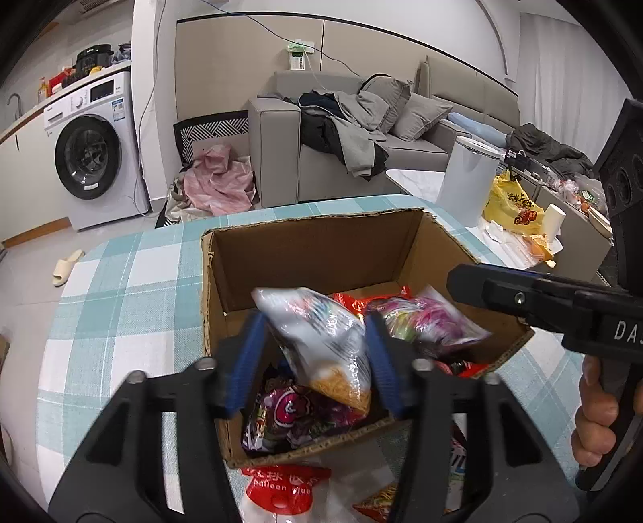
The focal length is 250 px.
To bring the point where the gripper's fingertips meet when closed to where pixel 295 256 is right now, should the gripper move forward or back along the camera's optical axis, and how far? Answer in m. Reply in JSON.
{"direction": "forward", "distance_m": 0.141}

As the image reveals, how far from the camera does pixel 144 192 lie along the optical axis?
1.470 m

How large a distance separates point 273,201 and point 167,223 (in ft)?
2.392

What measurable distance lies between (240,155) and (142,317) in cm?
215.1

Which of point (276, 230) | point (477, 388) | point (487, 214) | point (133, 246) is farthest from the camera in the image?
point (487, 214)

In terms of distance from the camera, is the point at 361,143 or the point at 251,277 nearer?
the point at 251,277

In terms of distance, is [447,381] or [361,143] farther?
[361,143]

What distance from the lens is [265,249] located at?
0.254 meters

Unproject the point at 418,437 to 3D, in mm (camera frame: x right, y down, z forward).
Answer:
(25, 45, 44)

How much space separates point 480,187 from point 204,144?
218.2 centimetres

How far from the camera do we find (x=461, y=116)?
6.599ft

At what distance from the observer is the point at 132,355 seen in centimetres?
24.0

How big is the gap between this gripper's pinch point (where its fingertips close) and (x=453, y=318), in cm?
10.3

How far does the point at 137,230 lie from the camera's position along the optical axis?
1419mm

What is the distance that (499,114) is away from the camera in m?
2.446

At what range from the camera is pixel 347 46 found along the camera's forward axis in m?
1.686

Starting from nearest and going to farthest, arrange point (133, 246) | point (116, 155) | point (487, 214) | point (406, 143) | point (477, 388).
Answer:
1. point (477, 388)
2. point (133, 246)
3. point (487, 214)
4. point (116, 155)
5. point (406, 143)

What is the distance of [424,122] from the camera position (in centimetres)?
175.6

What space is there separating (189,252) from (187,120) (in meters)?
2.021

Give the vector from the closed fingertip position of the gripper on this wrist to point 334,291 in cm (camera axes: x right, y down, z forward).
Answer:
(2.7, 1.8, 20.0)

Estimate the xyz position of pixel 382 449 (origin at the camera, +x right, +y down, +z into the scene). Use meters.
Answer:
(0.070, 0.204, 0.189)

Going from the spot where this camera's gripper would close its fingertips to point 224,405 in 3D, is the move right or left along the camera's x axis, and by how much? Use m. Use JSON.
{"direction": "left", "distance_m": 0.027}

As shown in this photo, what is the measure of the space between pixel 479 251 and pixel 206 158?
215.7cm

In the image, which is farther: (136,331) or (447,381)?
(136,331)

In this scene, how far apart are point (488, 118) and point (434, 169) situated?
1.975 metres

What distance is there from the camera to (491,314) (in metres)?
0.196

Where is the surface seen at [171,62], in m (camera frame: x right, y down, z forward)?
(-1.135, -1.504, 1.264)
